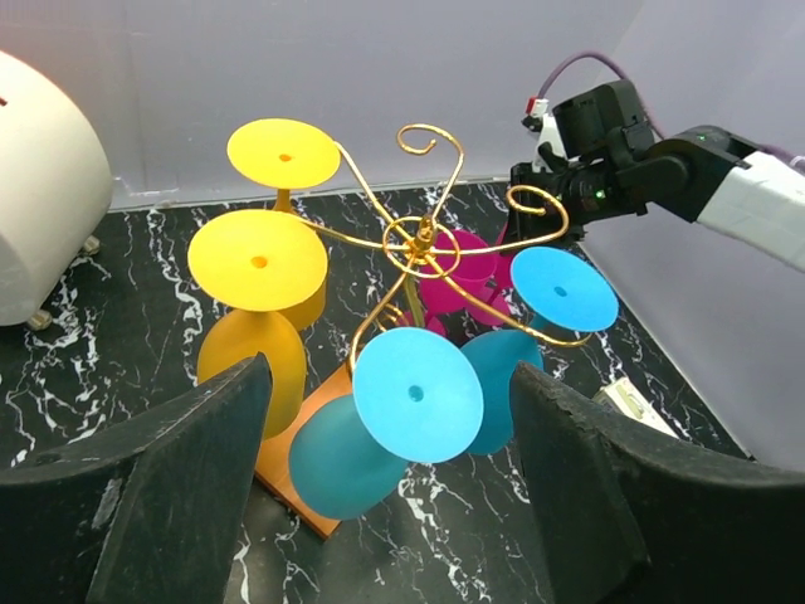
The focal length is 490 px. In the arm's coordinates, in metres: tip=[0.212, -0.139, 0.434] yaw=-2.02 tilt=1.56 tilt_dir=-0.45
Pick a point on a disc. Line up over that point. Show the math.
Disc: at (418, 395)
Spot straight below the gripper: (267, 594)
Gap right in the image ≈ 0.044 m
Gap up in the image ≈ 0.051 m
Image right, in the arm's axes = (cos(yaw), sin(yaw)) = (cos(-2.02), sin(-2.02)) = (-0.434, -0.901)
Image up, in the arm's axes = (-sin(yaw), cos(yaw)) = (0.901, -0.434)
Move = gap right × image right + gap up × image up = 0.044 × (-0.434, -0.901) + 0.051 × (0.901, -0.434) = (0.027, -0.062) m
New position = tip + move = (0.212, -0.139) + (0.027, -0.062) = (0.239, -0.201) m
Length of the move = √(0.027² + (-0.062)²) = 0.068 m
Lined up before the move (within 0.02 m)? 0.068 ≥ 0.02, so no
